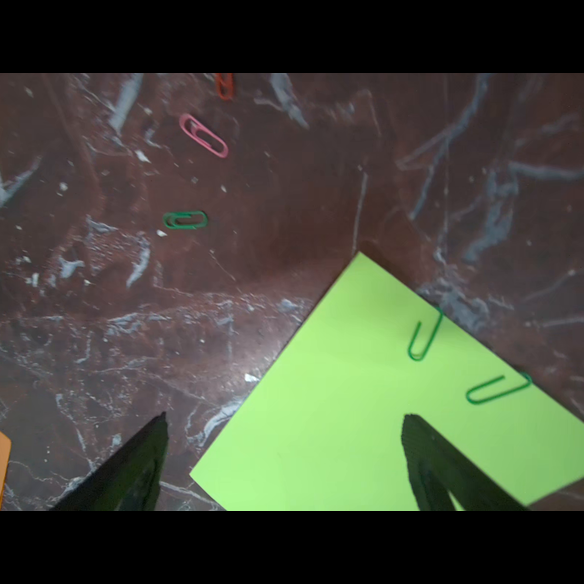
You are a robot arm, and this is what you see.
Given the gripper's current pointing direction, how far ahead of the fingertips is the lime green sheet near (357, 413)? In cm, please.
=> Roughly 3.8 cm.
